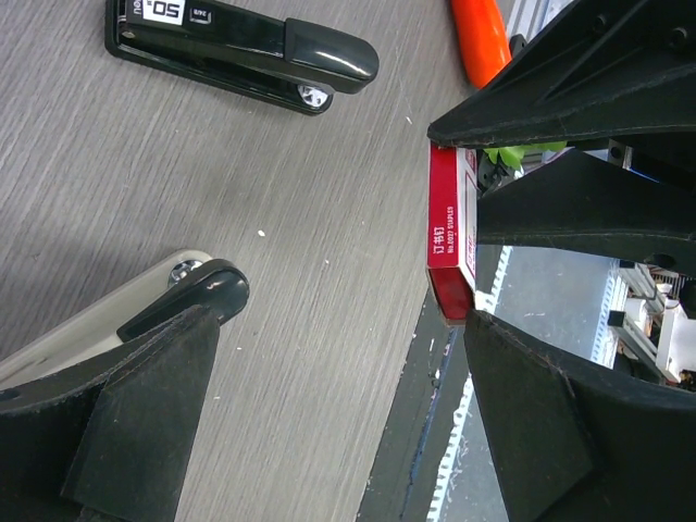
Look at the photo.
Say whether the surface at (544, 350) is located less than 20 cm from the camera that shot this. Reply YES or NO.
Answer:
YES
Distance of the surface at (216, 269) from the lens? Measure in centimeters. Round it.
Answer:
21 cm
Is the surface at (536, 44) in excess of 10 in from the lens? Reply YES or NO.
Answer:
NO
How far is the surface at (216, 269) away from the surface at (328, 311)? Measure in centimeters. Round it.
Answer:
14 cm
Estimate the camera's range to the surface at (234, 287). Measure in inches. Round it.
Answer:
8 in
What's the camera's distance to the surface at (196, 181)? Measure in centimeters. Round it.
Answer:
27 cm
